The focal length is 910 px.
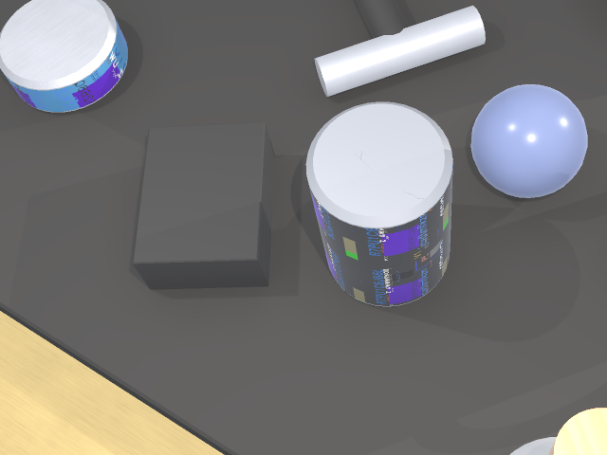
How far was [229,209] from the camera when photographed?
21.14 inches

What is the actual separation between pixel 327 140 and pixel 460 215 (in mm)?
131

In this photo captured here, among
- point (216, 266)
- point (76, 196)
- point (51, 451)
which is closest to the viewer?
point (216, 266)

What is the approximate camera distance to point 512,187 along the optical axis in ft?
1.724

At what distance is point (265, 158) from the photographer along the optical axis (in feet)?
1.827

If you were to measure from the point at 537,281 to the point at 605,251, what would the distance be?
4.4 cm

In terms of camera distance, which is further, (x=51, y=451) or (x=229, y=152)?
(x=51, y=451)

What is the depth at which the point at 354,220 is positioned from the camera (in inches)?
17.57

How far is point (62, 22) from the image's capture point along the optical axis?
2.055 ft

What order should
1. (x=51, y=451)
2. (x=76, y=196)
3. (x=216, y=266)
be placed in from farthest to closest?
1. (x=51, y=451)
2. (x=76, y=196)
3. (x=216, y=266)

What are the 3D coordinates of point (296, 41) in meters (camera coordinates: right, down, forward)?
(-0.005, -0.130, 0.638)

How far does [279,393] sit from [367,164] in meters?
0.150

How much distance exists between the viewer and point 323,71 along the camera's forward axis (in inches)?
23.28

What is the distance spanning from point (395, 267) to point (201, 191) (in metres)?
0.131

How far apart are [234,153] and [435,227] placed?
5.75 inches

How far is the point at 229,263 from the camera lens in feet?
1.726

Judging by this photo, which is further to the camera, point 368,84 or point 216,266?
point 368,84

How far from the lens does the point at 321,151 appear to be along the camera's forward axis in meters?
0.464

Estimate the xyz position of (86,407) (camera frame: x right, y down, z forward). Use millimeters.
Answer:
(-302, 251, 1275)

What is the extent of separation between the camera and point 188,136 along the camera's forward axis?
0.564 m

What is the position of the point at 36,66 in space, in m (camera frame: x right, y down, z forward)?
(-0.178, -0.107, 0.611)

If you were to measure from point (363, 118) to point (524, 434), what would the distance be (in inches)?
7.55
